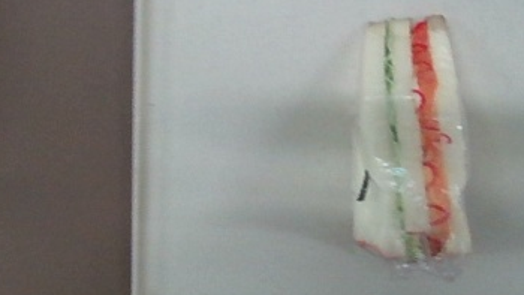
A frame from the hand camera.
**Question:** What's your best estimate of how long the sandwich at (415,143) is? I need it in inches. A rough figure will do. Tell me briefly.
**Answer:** The maximum extent of the sandwich at (415,143) is roughly 6 in.

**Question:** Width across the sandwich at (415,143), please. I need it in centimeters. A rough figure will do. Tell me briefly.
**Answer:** To fit around the sandwich at (415,143), the fingers should spread 6 cm.

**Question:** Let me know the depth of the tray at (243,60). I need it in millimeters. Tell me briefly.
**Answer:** The camera sees the tray at (243,60) at a depth of 356 mm.

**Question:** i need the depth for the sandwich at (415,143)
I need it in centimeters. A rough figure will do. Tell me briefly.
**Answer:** The camera sees the sandwich at (415,143) at a depth of 32 cm.

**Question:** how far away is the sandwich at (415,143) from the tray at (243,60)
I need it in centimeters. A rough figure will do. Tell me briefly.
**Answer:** Taking depth into account, the tray at (243,60) and the sandwich at (415,143) are 12 cm apart.

